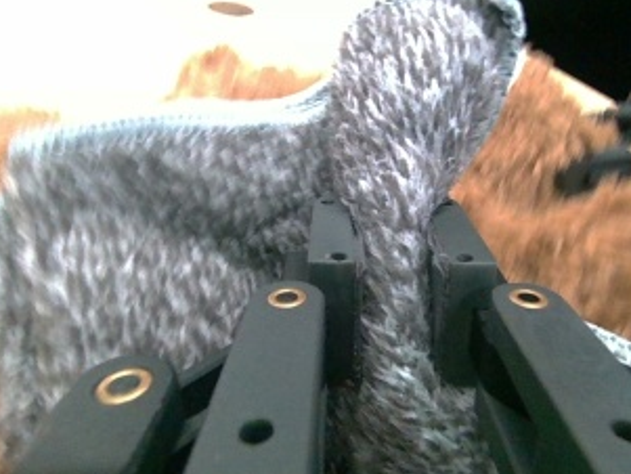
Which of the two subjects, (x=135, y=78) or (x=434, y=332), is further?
(x=135, y=78)

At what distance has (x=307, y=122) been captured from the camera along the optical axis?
11.2 centimetres

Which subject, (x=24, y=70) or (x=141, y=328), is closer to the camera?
(x=141, y=328)

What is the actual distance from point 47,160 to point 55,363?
0.044 metres

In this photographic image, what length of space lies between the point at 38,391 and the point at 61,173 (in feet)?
0.155

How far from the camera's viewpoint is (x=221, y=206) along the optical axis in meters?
0.114

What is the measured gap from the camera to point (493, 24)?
3.99 inches

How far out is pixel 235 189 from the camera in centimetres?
11.3

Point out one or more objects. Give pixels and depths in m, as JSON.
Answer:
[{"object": "grey knit garment", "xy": [225, 214], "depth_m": 0.115}]

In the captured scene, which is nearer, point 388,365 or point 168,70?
point 388,365

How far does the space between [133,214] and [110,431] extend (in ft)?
0.212

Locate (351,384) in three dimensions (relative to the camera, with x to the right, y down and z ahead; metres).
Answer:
(0.007, 0.029, 0.088)

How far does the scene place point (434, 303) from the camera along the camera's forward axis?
86 millimetres

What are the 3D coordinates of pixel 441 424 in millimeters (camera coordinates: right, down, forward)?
(23, 34, 81)

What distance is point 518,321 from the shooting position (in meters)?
0.067

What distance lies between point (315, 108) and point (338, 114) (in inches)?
0.59

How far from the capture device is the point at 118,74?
0.350 metres

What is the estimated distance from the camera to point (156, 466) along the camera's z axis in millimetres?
57
